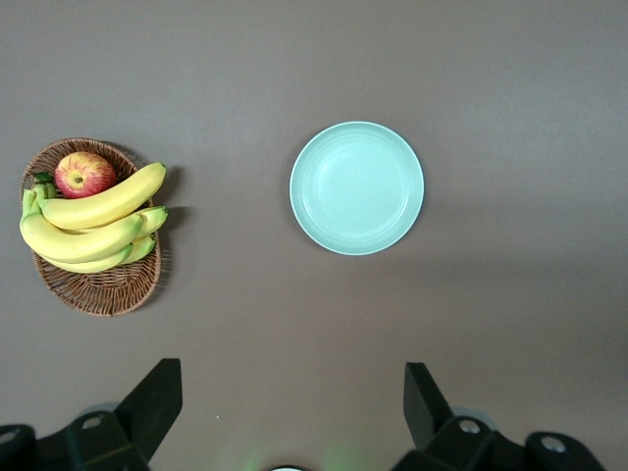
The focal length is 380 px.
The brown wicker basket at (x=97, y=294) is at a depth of 0.623 m.
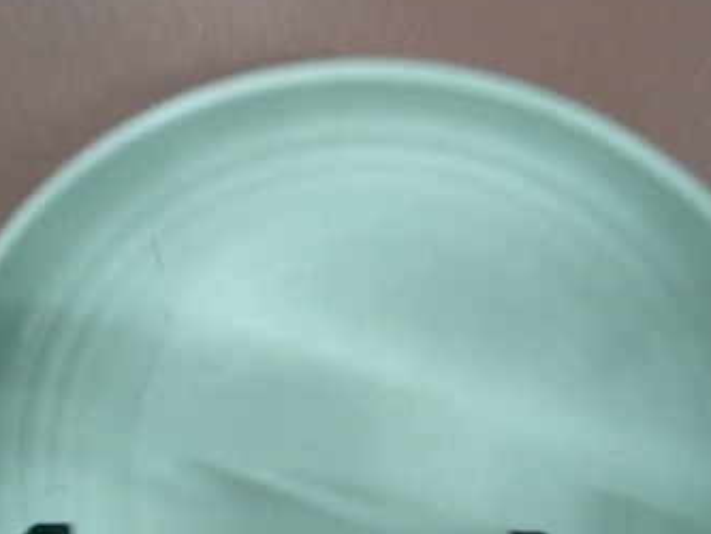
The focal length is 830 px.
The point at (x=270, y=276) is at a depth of 0.191 m.
